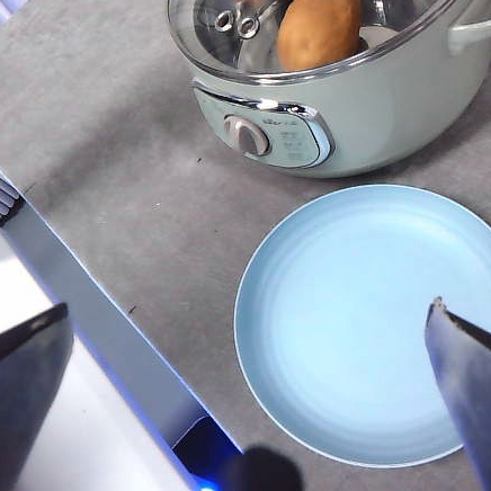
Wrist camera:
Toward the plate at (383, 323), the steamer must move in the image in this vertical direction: down.
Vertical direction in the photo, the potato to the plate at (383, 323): down.
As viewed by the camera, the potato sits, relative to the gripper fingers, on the right.
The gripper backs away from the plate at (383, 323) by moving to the left.
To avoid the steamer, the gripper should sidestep left.
